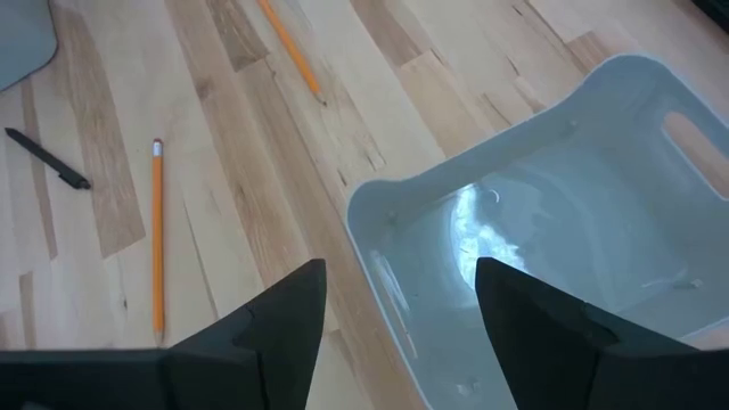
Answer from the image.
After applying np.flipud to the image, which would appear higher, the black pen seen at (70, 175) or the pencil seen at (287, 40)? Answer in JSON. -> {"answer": "the black pen"}
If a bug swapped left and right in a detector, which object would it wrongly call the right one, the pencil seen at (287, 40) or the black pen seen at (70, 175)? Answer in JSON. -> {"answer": "the black pen"}
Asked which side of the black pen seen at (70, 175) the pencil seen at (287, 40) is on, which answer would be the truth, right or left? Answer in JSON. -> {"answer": "right"}
